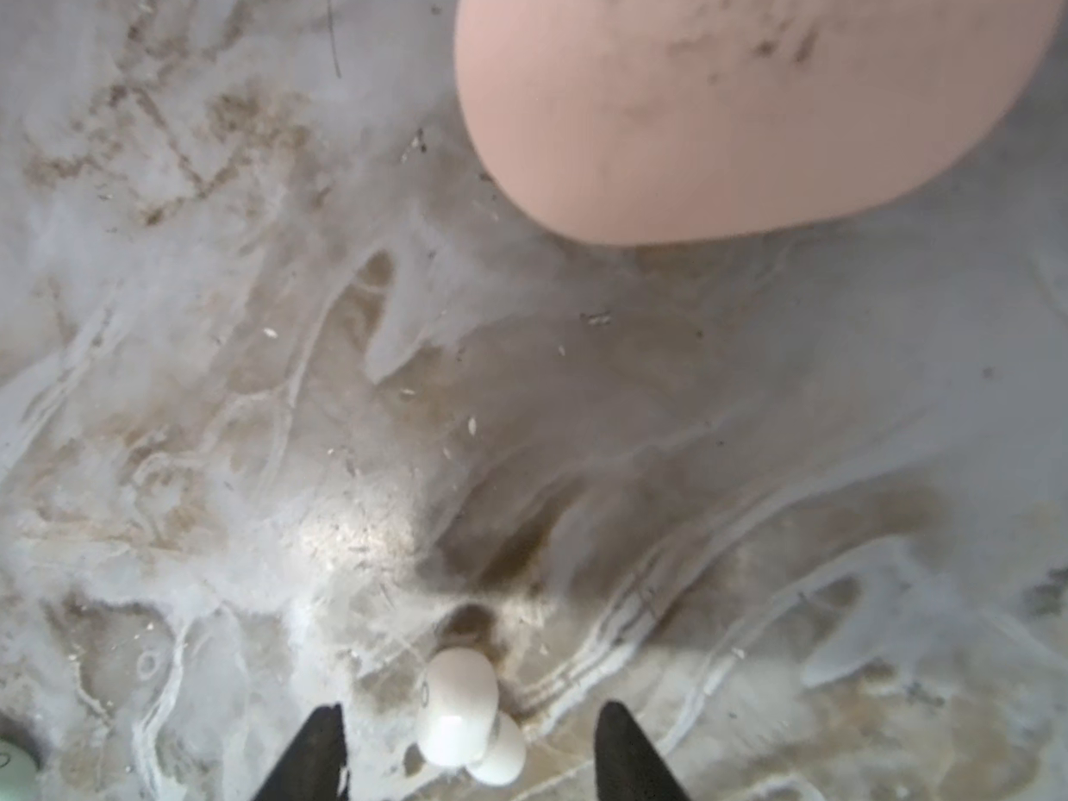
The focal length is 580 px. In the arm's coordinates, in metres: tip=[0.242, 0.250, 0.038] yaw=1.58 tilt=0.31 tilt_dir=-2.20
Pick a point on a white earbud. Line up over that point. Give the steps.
White earbud: at (458, 713)
Spot straight below the gripper: (489, 652)
Error right in the image ≈ -0.005 m
Error up in the image ≈ -0.008 m
Image right, in the arm's axes = (cos(yaw), sin(yaw)) = (cos(1.58), sin(1.58)) = (-0.009, 1.000)
Image up, in the arm's axes = (-sin(yaw), cos(yaw)) = (-1.000, -0.009)
Move = error right * image right + error up * image up = -0.005 * (-0.009, 1.000) + (-0.008) * (-1.000, -0.009) = (0.008, -0.005) m
Goal = tip + move = (0.242, 0.250) + (0.008, -0.005) = (0.250, 0.245) m
Length of the move = sqrt(0.008^2 + (-0.005)^2) = 0.009 m
Lined up before the move (within 0.02 m)? 0.009 < 0.02, so yes
